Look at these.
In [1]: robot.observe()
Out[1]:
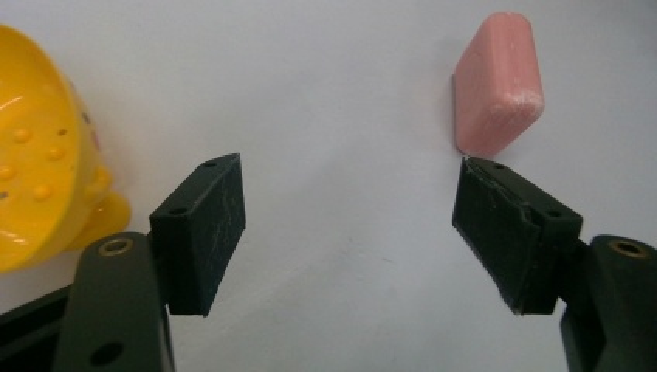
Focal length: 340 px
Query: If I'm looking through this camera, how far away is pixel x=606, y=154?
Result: 23.2 centimeters
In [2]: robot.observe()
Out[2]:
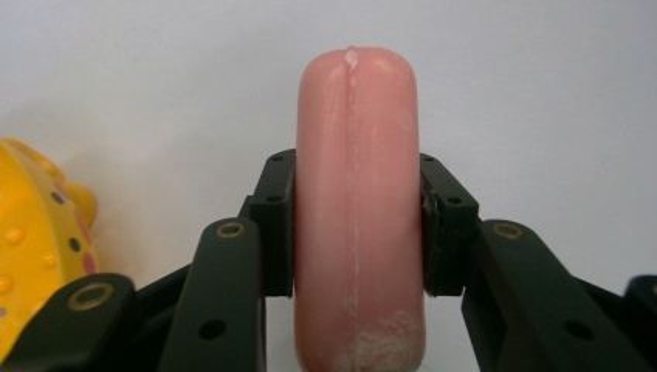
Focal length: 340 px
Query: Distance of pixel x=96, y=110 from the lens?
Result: 19.4 centimeters
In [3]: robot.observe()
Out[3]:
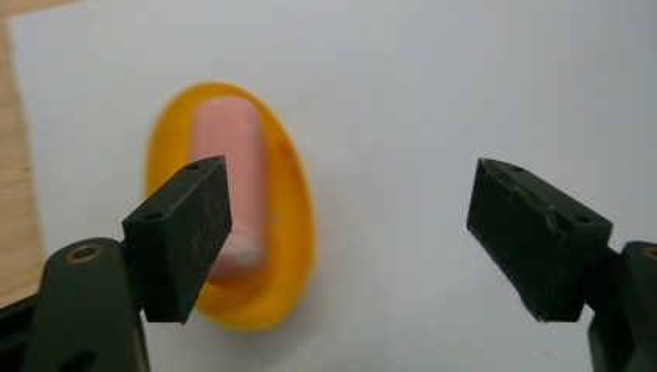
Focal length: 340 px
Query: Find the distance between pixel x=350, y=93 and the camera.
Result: 25.6 centimeters
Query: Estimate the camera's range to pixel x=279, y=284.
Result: 14.4 centimeters
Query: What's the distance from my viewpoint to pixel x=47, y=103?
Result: 23.1 centimeters
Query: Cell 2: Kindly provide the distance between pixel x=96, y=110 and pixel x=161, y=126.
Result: 4.0 centimeters
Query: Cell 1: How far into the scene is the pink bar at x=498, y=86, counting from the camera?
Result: 18.0 centimeters
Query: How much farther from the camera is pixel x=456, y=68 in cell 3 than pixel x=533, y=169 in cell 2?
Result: 8.5 centimeters
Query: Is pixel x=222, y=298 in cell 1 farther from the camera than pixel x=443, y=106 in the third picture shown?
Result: no
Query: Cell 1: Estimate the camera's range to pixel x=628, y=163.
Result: 23.0 centimeters
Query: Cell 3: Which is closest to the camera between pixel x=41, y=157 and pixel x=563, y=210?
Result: pixel x=563, y=210
